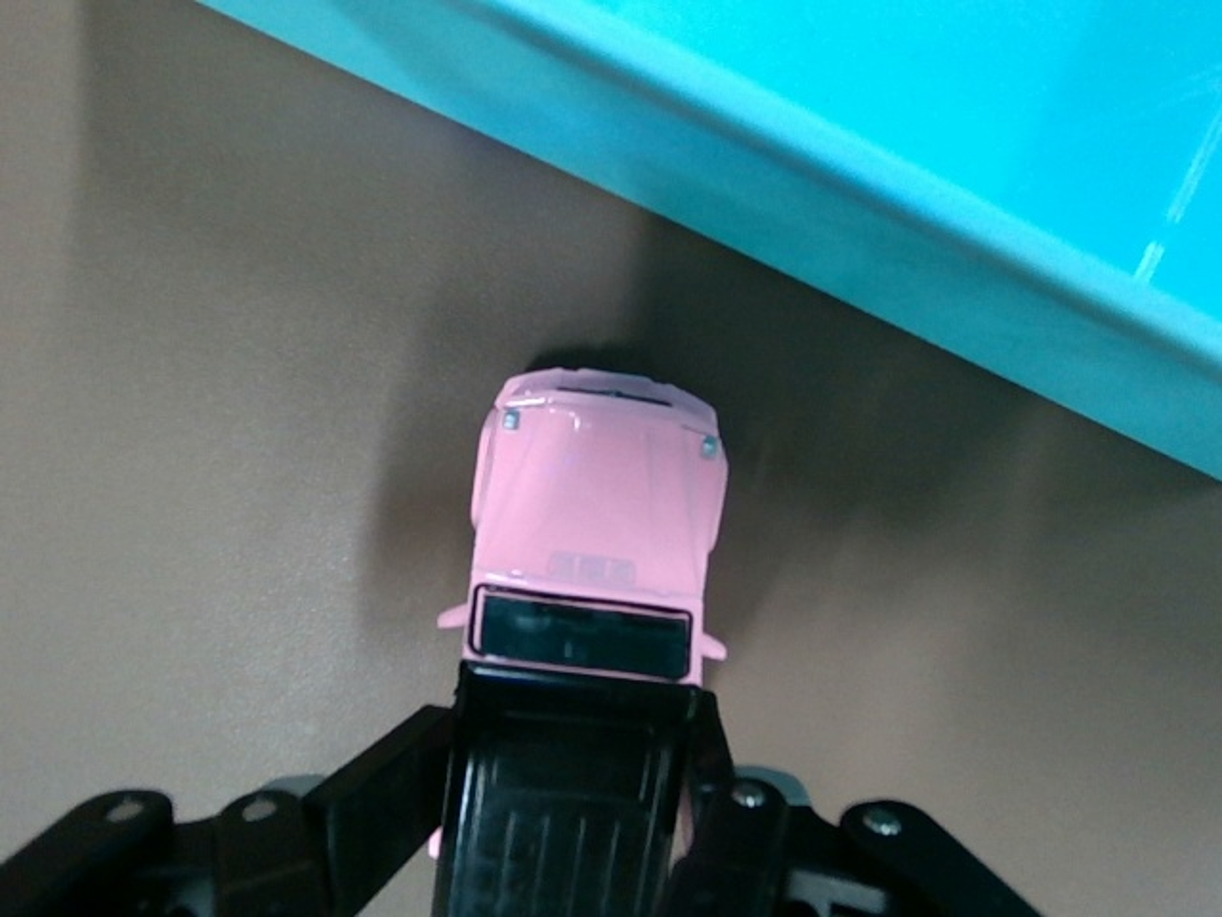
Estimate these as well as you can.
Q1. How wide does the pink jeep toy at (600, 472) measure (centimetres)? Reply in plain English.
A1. The width of the pink jeep toy at (600, 472) is 4.8 cm.

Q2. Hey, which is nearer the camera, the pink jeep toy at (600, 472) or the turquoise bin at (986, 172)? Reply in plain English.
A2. Weighing the pink jeep toy at (600, 472) against the turquoise bin at (986, 172) for camera distance, the nearer is the pink jeep toy.

